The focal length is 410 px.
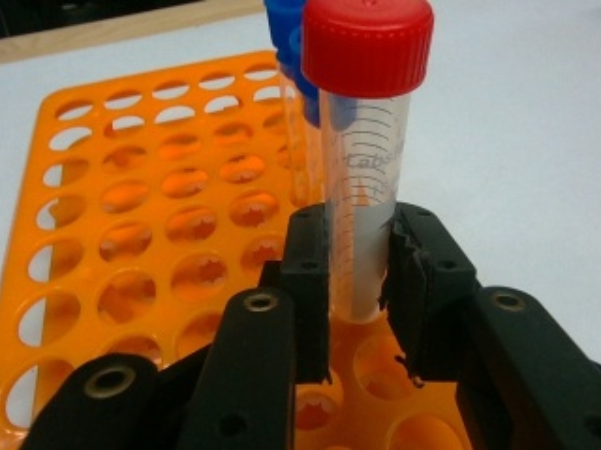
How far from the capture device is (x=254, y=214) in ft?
0.49

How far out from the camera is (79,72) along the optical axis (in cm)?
30.8

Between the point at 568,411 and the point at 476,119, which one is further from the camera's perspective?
the point at 476,119

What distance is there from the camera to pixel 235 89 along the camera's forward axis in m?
0.20

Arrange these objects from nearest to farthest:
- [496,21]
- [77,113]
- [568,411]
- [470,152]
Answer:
[568,411] → [77,113] → [470,152] → [496,21]

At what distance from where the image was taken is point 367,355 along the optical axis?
99 mm

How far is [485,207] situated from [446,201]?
2.0 cm

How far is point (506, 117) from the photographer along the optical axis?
248mm

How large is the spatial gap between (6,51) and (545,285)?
458 mm

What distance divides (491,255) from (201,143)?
5.48 inches

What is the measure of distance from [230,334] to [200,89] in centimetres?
16.7

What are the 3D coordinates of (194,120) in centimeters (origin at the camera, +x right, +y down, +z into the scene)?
(-4.7, -4.7, 18.5)

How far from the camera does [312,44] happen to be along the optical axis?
0.205 ft

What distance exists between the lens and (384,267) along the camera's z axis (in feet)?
0.29

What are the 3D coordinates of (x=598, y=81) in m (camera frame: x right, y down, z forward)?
(0.203, -0.098, 0.267)

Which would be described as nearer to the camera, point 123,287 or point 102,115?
point 123,287

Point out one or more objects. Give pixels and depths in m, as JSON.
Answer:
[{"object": "orange rack", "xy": [138, 225], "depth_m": 0.148}, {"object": "red cap", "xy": [367, 49], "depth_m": 0.058}]

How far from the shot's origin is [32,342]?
12.5cm
